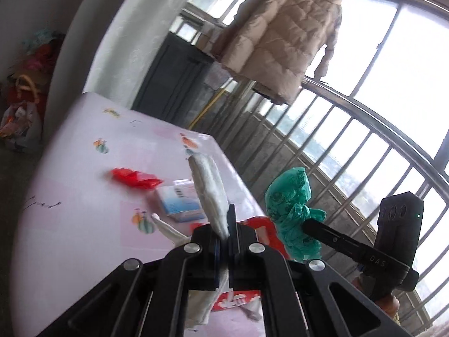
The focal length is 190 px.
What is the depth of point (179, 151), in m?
0.579
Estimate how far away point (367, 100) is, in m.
0.971
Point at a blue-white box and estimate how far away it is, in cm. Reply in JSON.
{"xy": [180, 203], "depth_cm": 35.3}
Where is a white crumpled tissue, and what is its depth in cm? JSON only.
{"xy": [211, 190], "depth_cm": 9.4}
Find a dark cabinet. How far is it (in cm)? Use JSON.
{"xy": [173, 77], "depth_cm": 92.2}
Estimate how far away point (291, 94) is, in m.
0.943
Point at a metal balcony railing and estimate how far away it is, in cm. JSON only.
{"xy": [389, 130], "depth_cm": 67.2}
